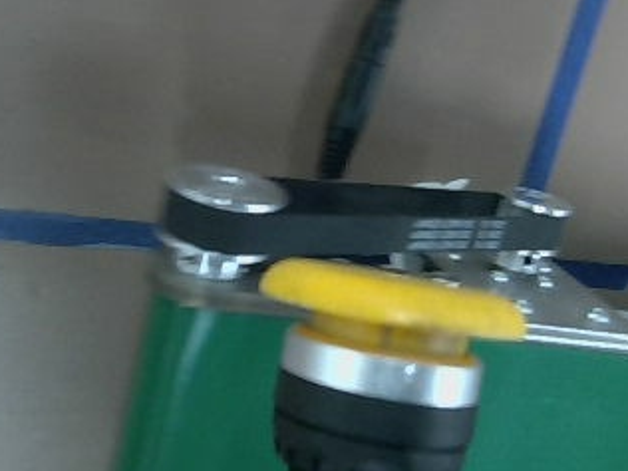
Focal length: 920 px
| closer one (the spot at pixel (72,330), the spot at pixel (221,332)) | the spot at pixel (221,332) |
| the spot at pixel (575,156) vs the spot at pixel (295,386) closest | the spot at pixel (295,386) |
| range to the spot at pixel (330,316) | 5 inches |
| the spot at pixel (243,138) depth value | 11 inches |
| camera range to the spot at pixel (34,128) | 10 inches |
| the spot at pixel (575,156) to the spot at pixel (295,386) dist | 8 inches |
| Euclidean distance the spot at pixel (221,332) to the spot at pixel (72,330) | 3 inches |
